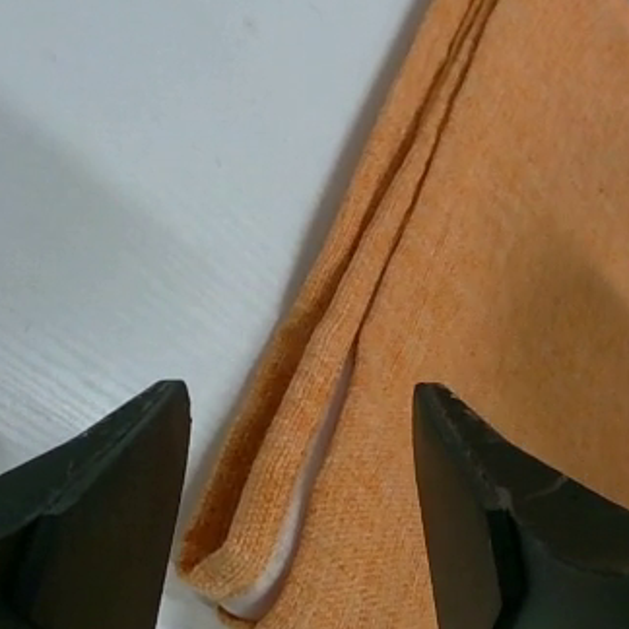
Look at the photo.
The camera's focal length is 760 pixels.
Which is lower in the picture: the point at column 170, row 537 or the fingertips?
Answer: In the picture, the point at column 170, row 537 appears lower than the fingertips.
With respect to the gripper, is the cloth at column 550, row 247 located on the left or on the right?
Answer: Right, no doubt.
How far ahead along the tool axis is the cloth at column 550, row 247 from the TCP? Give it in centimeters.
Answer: 15.2 cm in the pointing direction.
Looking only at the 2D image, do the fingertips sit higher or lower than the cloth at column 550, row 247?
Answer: The fingertips are lower in the 2D image.
